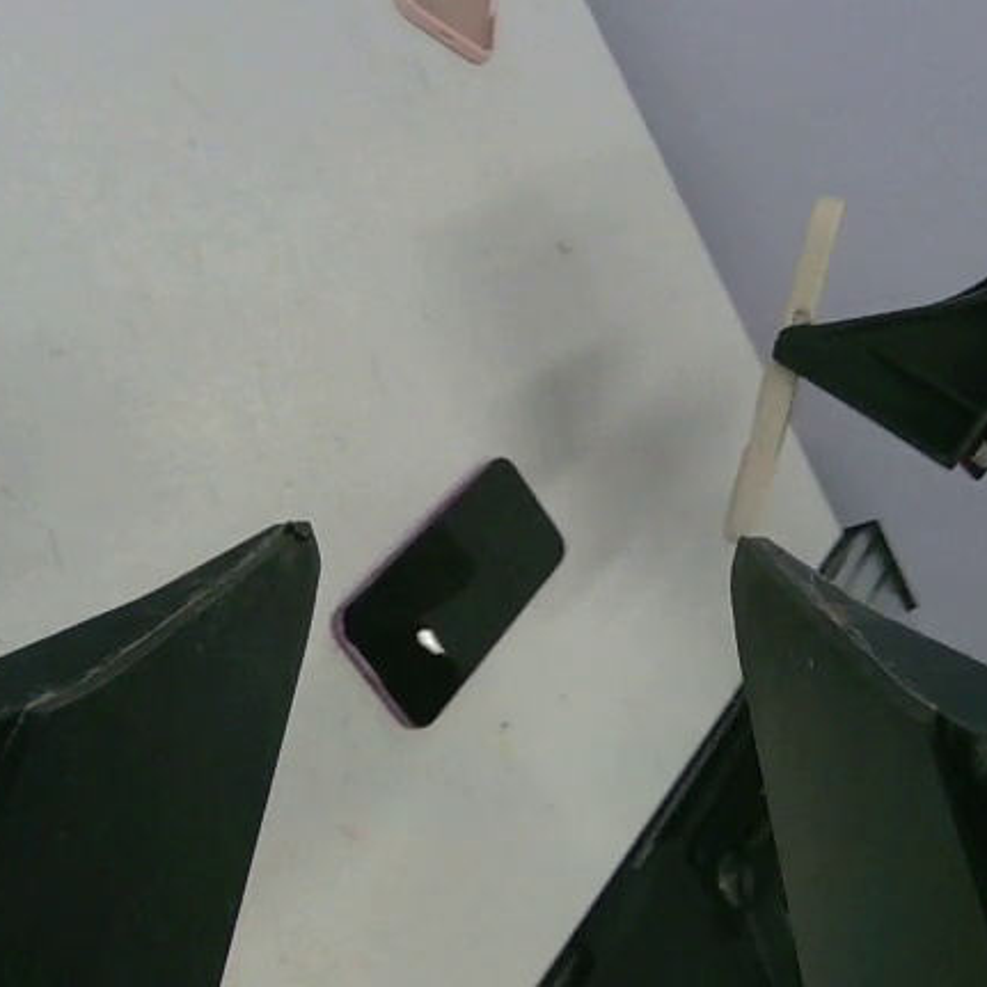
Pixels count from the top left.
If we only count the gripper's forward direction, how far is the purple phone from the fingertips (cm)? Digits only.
13.2
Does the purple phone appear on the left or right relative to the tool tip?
left
